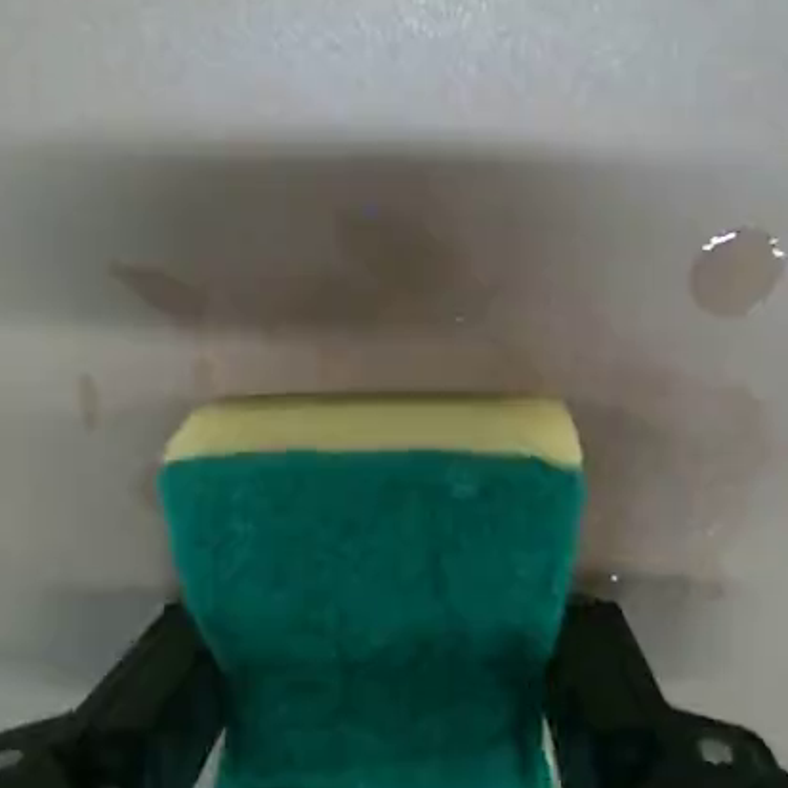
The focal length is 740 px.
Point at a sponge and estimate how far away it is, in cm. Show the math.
Location: (373, 550)
Opposite edges: (195, 619), (559, 619)
Apparent span = 559 - 195 = 364 px
True span ~ 5.9 cm
Distance from the camera = focal length * true span / apparent span = 740 * 5.9 / 364 = 12.0 cm
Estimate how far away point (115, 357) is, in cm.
13.3
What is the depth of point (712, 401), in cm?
14.1
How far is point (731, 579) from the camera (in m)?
0.155
